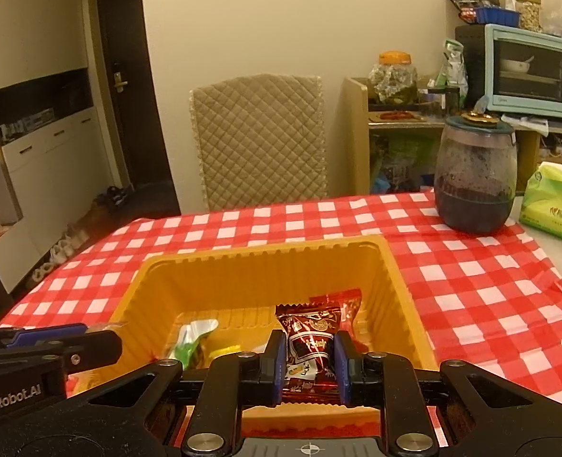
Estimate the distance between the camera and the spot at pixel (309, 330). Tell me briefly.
Approximately 0.14 m.
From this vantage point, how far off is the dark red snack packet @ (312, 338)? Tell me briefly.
It's about 0.13 m away.
